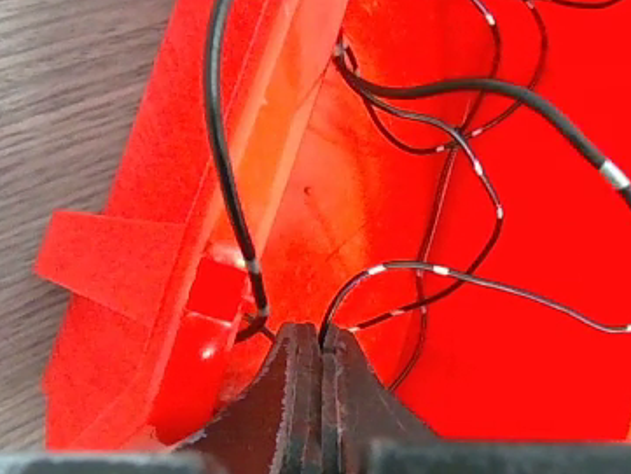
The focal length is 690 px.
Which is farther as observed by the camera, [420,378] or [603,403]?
[420,378]

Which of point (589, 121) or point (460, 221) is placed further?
point (460, 221)

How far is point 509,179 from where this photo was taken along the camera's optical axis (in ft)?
0.65

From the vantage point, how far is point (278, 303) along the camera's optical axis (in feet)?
0.60

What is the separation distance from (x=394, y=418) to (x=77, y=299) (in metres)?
0.08

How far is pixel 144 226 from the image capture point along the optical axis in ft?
0.36

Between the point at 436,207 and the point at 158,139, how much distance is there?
10.0 cm

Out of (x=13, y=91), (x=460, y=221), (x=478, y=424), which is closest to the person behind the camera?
(x=13, y=91)

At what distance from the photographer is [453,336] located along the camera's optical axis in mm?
199

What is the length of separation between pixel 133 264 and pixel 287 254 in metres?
0.08

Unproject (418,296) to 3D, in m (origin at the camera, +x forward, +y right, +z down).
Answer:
(0.209, 0.032, 0.018)

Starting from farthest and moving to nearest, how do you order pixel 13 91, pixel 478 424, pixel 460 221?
pixel 460 221, pixel 478 424, pixel 13 91

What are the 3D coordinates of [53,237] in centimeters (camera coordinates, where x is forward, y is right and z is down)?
(14.5, -5.5, 0.0)

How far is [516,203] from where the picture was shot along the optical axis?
0.20m

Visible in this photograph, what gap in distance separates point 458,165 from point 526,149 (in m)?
0.02

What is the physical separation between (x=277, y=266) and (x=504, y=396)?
0.229 feet

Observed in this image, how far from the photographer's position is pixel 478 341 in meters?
0.19

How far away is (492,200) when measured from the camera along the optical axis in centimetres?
19.9

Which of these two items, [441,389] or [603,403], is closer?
[603,403]

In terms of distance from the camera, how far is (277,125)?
0.10 metres

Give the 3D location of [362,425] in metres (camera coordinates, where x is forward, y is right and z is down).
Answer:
(0.088, 0.006, 0.024)

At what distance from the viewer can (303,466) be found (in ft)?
0.25

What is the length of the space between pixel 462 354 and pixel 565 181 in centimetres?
5.6
